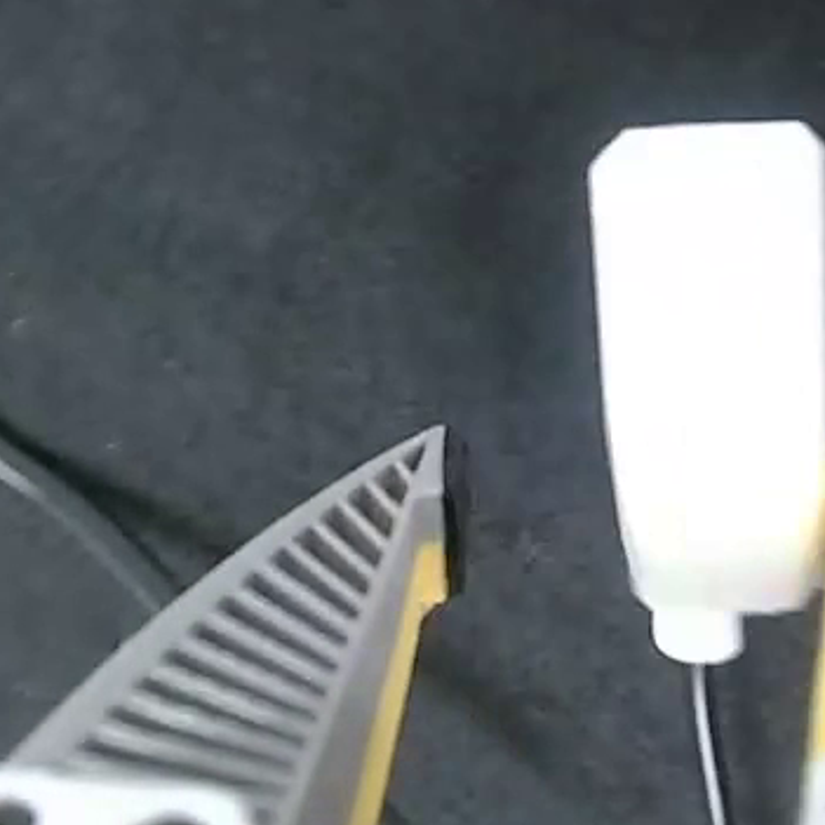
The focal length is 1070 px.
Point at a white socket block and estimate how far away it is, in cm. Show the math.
Location: (711, 210)
Edge pixels: (709, 123), (723, 659)
Size in the image = √((723 - 709)² + (659 - 123)²) = 536 px
True size ≈ 5.5 cm
Distance = focal length · true size / size in the image = 1070 · 5.5 / 536 = 11.0 cm
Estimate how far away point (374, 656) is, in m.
0.10
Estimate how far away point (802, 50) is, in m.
0.13
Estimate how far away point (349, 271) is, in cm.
14.7
